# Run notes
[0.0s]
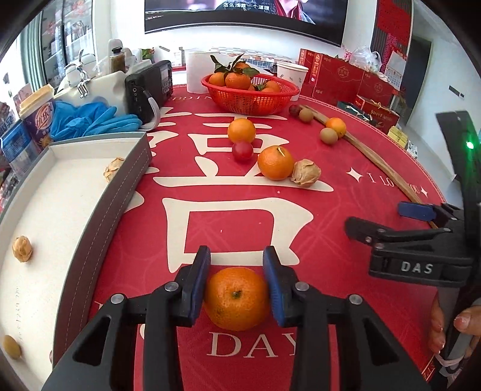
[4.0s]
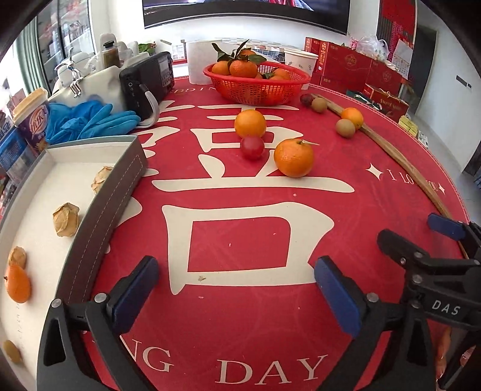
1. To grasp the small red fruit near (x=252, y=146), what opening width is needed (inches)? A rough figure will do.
1 inch
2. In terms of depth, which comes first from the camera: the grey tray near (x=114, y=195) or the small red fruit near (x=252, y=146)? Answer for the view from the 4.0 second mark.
the grey tray
